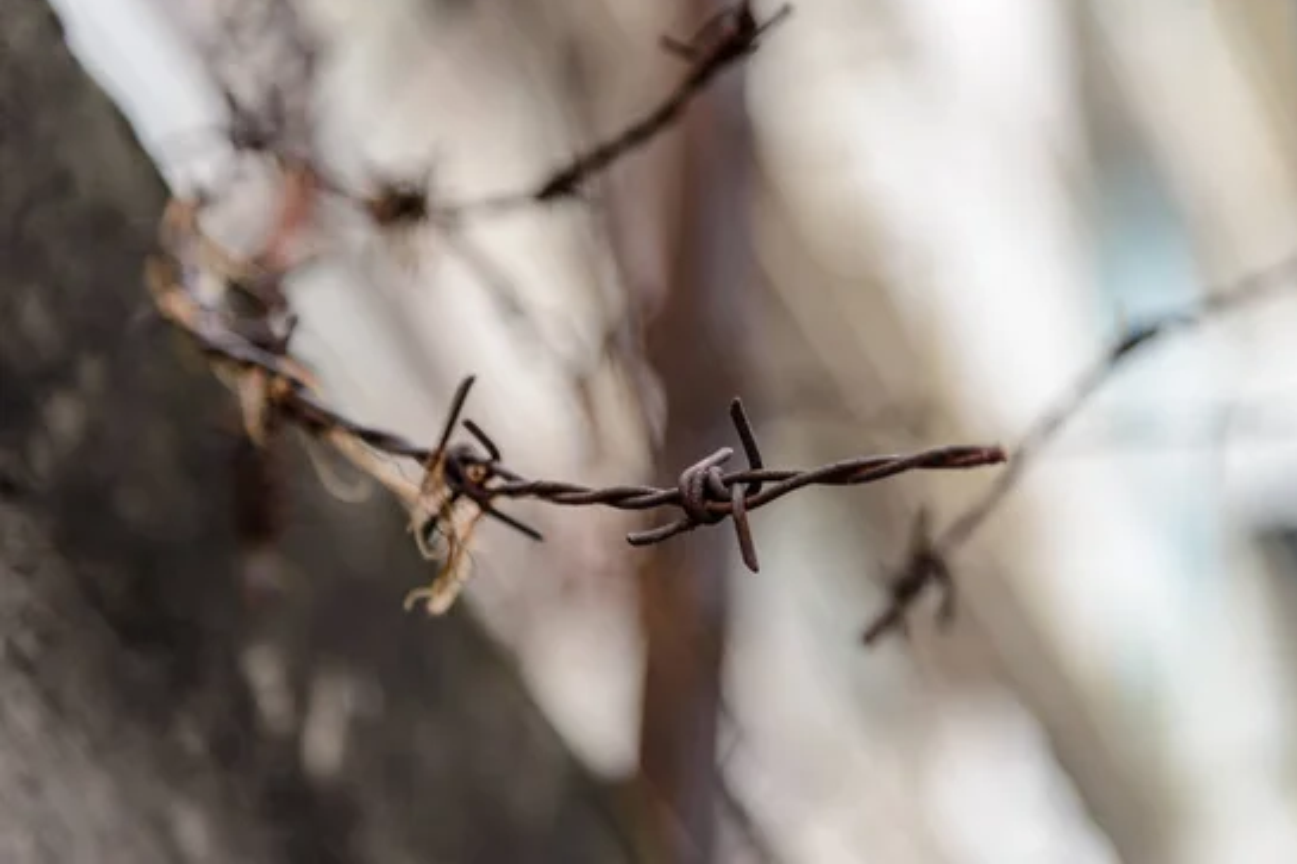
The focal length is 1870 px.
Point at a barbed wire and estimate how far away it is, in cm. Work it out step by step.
Position in the image: (486, 462)
Endpoints: (158, 305), (1000, 462)
Span in the image = √((1000 - 158)² + (462 - 305)²) = 857 px
Physical span ≈ 19.0 cm
Distance = focal length · physical span / span in the image = 1870 · 19.0 / 857 = 41.5 cm
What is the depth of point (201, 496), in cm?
51.5
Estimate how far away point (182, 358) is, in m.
0.52
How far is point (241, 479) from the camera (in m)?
0.52
